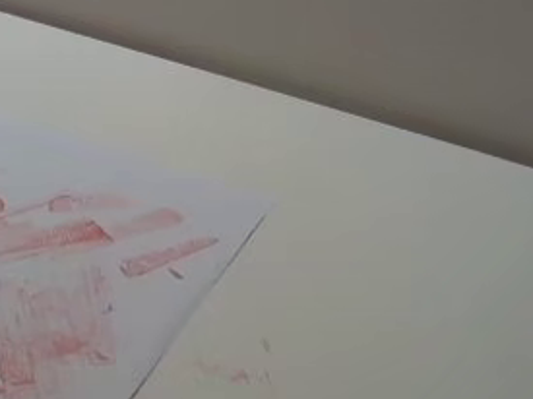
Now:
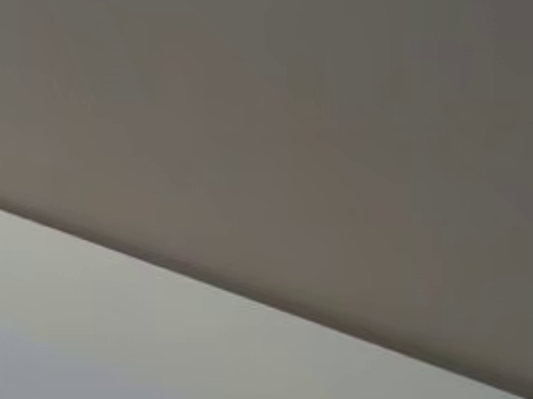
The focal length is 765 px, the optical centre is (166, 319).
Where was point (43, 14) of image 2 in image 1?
out of view
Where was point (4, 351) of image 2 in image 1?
out of view
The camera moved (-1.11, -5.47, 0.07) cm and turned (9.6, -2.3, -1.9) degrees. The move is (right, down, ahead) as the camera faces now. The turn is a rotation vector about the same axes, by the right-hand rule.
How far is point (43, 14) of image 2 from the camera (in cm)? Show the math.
Same point in image 1: out of view, so can't triangulate
Depth by eye ≈ 43.1 cm
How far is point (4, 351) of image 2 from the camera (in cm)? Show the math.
Same point in image 1: out of view, so can't triangulate
Depth by eye ≈ 37.7 cm
